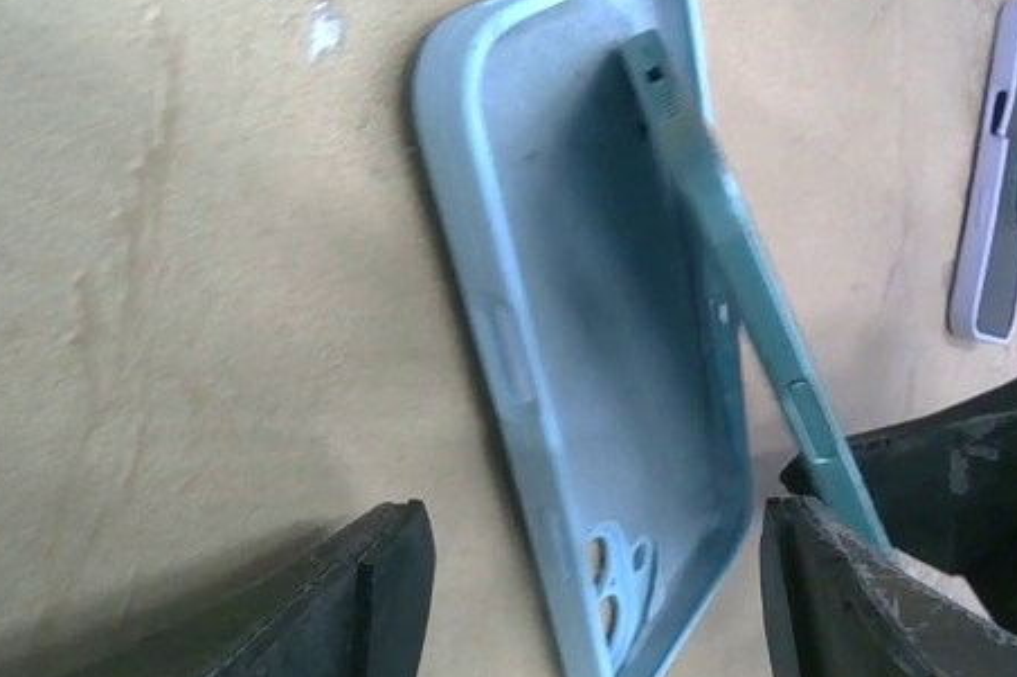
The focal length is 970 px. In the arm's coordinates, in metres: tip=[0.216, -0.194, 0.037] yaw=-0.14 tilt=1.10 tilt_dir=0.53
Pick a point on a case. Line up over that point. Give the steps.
Case: pixel (581, 322)
Where the gripper would land: (433, 471)
Offset right in the image: about 0.036 m
Offset up in the image: about 0.020 m
Image right, in the arm's axes = (cos(yaw), sin(yaw)) = (cos(-0.14), sin(-0.14)) = (0.990, -0.140)
Image up, in the arm's axes = (-sin(yaw), cos(yaw)) = (0.140, 0.990)
Move = offset right * image right + offset up * image up = 0.036 * (0.990, -0.140) + 0.020 * (0.140, 0.990) = (0.038, 0.015) m
Goal = tip + move = (0.216, -0.194) + (0.038, 0.015) = (0.254, -0.179) m
Distance to move = sqrt(0.038^2 + 0.015^2) = 0.041 m
Already lined up (within 0.02 m)? 0.041 >= 0.02, so no
